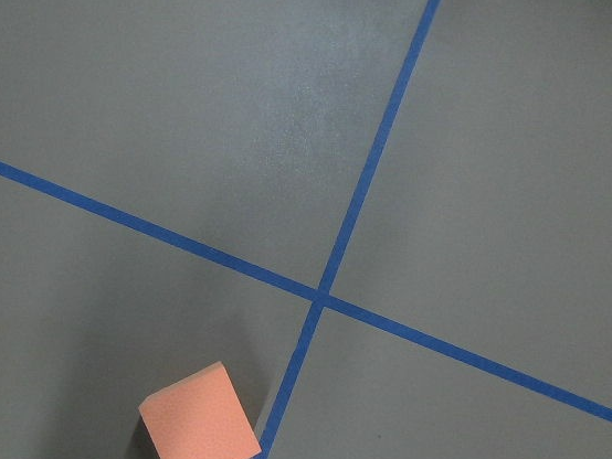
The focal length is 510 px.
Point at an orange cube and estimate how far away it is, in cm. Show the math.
Position in the image: (200, 430)
Endpoints: (156, 446), (242, 408)
Span in pixels = √((242 - 156)² + (446 - 408)²) = 94 px
Physical span ≈ 5.9 cm
Depth = focal length × physical span / span in pixels = 510 × 5.9 / 94 = 32.0 cm
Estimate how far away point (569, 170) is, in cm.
44.6
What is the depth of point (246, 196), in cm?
41.7
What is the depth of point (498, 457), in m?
0.402
